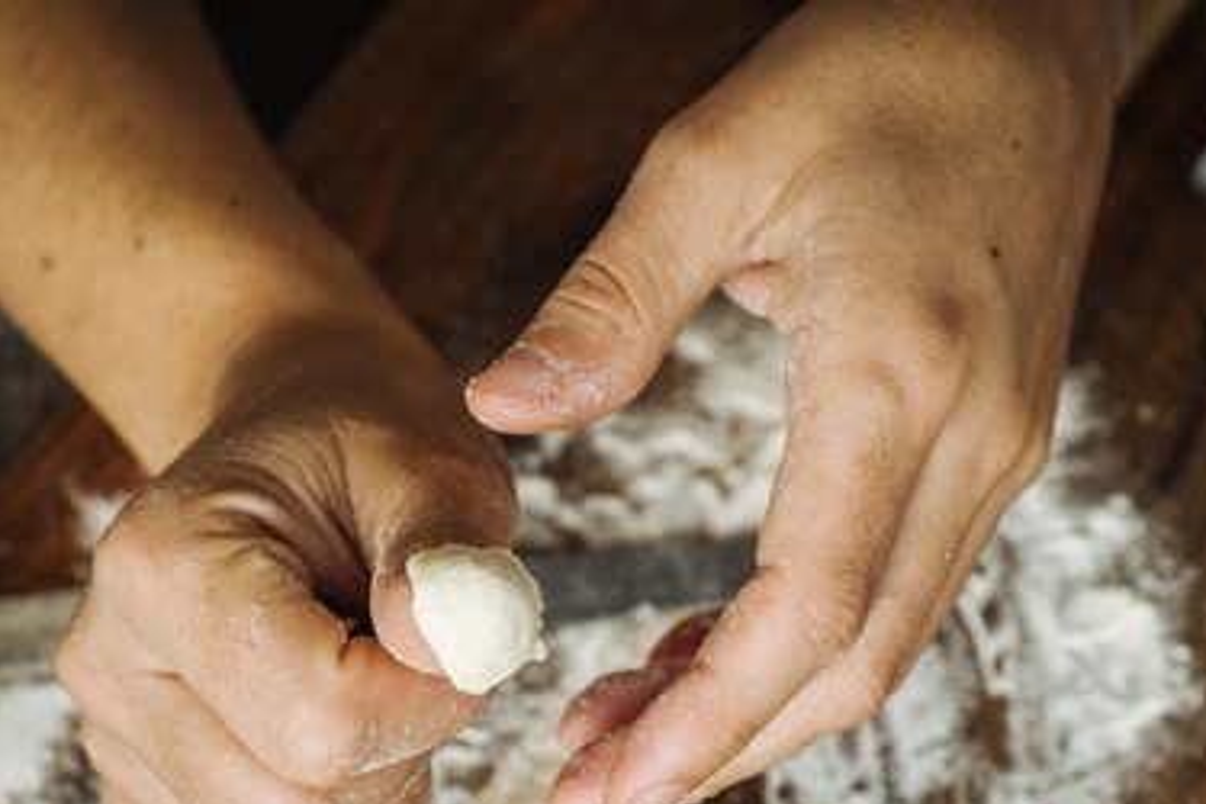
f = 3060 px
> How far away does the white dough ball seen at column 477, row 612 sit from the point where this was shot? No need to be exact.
Maybe 49 cm.
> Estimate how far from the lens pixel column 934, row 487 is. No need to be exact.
Maybe 56 cm.
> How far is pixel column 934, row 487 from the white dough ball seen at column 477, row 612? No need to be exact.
About 11 cm.
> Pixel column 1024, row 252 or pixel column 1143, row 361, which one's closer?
Closer: pixel column 1024, row 252
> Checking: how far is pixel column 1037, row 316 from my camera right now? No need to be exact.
58 cm from the camera.
